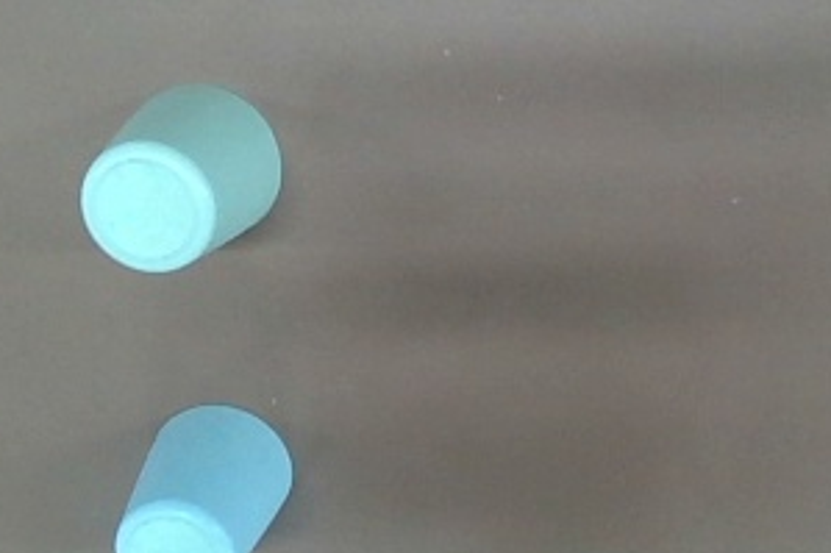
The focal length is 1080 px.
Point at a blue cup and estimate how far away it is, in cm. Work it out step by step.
Position in the image: (209, 504)
Edge pixels: (139, 475), (261, 536)
Size in the image = √((261 - 139)² + (536 - 475)²) = 136 px
Actual size ≈ 6.5 cm
Distance = focal length × actual size / size in the image = 1080 × 6.5 / 136 = 51.6 cm
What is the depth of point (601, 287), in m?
0.54
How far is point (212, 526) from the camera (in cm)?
49.1
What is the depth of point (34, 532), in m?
0.59
